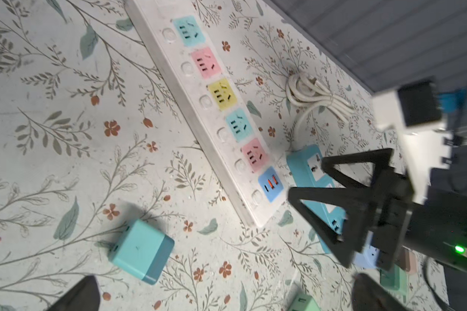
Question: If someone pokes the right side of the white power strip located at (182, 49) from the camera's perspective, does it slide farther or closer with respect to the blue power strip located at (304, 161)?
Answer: Farther

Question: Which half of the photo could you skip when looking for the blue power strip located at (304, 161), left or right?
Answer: Left

